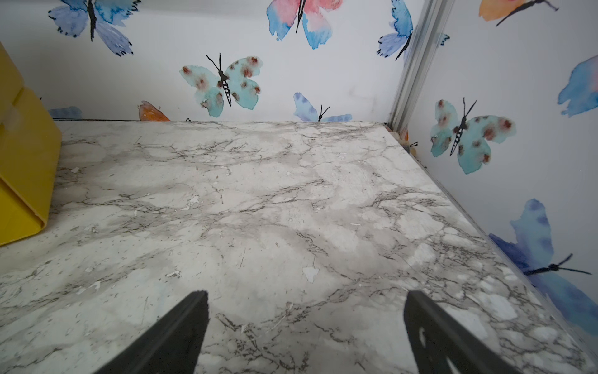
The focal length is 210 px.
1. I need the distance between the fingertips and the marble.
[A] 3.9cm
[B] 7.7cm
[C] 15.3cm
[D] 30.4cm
[C]
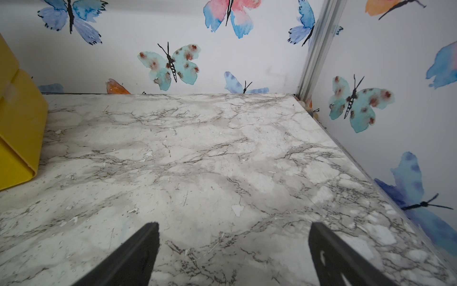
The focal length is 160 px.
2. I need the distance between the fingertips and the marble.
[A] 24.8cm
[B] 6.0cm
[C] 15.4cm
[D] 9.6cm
[C]
